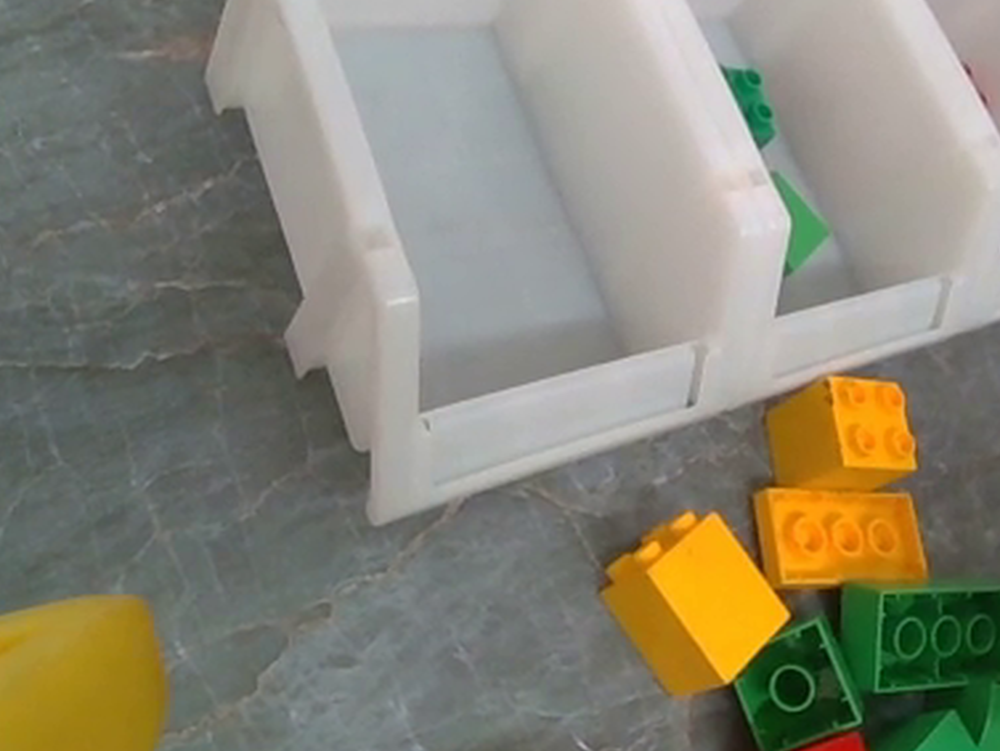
To turn away from the small orange-yellow rectangular plastic brick near (818, 534), should the wrist camera pan left or right? Answer: Left
Does hugging the right side of the frame give less or more clearance from the small orange-yellow rectangular plastic brick near (818, 534) than hugging the left side? Answer: Less
